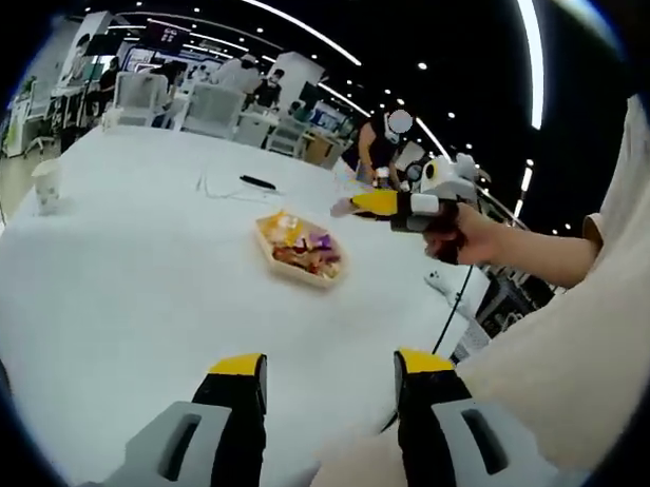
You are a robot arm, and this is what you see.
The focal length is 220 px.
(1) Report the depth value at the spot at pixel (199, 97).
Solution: Around 1.187m.
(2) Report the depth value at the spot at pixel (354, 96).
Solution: Around 5.145m.
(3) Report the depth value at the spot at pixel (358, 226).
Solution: Around 0.800m.
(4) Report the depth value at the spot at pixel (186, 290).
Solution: Around 0.261m.
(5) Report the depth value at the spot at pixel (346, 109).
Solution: Around 5.268m.
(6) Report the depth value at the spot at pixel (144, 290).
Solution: Around 0.218m.
